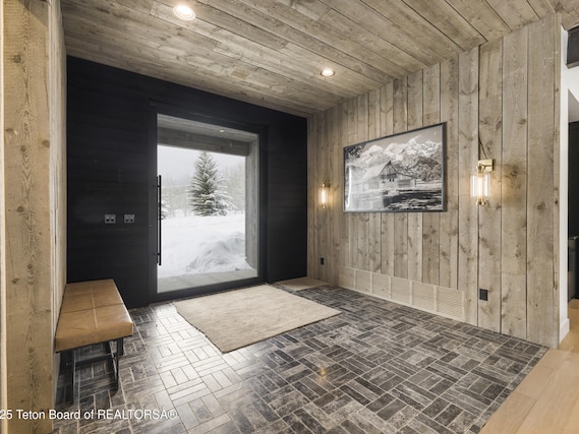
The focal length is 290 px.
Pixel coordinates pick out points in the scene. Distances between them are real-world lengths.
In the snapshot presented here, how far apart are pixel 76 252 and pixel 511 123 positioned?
5.13 metres

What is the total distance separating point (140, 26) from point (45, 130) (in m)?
1.75

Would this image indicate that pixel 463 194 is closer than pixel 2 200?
No

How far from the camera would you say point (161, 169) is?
442 cm

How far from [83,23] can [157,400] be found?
11.5 feet

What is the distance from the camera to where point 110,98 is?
3.88 meters

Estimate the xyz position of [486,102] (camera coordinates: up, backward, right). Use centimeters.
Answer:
(128, -317, 220)

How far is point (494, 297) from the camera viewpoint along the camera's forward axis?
3125 millimetres

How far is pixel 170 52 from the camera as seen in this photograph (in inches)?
137

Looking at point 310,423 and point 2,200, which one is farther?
point 310,423

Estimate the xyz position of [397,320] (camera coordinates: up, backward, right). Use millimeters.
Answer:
(-1246, -3464, 1301)

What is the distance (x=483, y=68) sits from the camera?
3188 millimetres

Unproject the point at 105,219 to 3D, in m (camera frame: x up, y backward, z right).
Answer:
(-0.03, -3.84, -2.34)

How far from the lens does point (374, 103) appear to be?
4.44 m

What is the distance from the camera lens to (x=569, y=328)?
10.2 feet

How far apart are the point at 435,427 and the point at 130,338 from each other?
2.86 metres

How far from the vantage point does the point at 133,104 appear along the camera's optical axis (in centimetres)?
404

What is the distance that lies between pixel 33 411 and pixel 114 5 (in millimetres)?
3190

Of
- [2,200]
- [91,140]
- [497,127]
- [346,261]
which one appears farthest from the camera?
[346,261]

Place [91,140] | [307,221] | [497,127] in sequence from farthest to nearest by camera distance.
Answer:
[307,221], [91,140], [497,127]

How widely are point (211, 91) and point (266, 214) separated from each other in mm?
2199

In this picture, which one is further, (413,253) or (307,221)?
(307,221)

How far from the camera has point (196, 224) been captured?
4746mm
